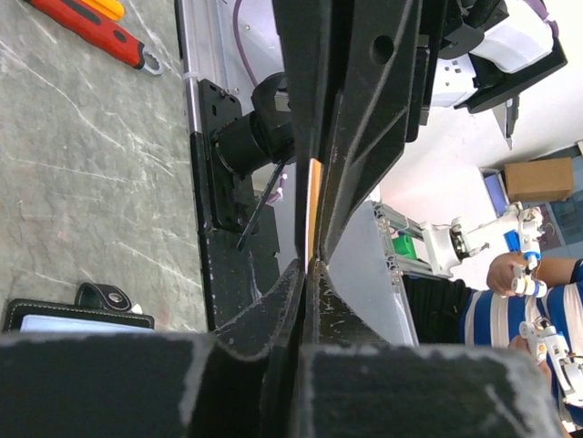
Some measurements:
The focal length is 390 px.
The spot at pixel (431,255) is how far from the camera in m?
Looks like 1.051 meters.
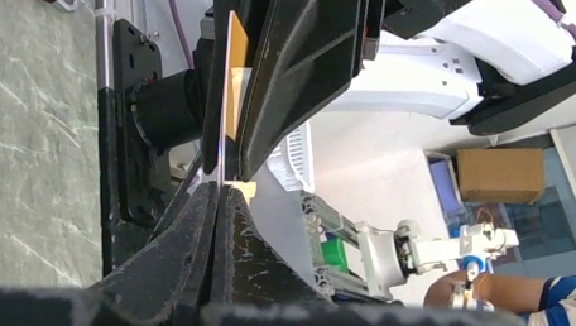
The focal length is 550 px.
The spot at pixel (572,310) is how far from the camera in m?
Looks like 1.151 meters.
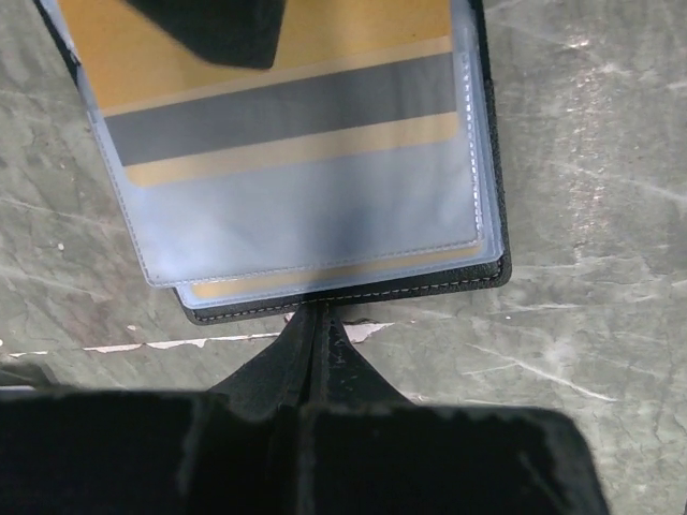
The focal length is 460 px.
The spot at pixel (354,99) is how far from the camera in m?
Looks like 0.106 meters.
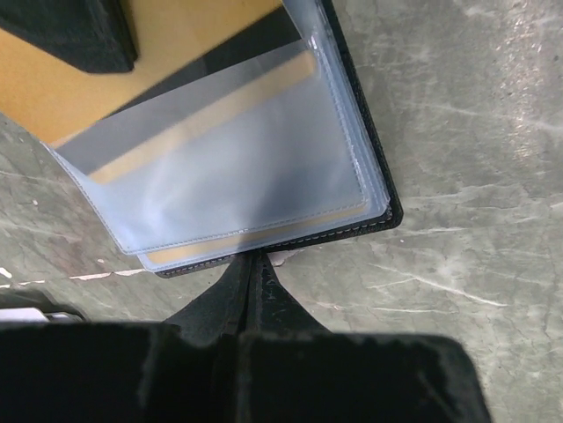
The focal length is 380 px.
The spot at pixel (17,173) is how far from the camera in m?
Looks like 0.146 meters.
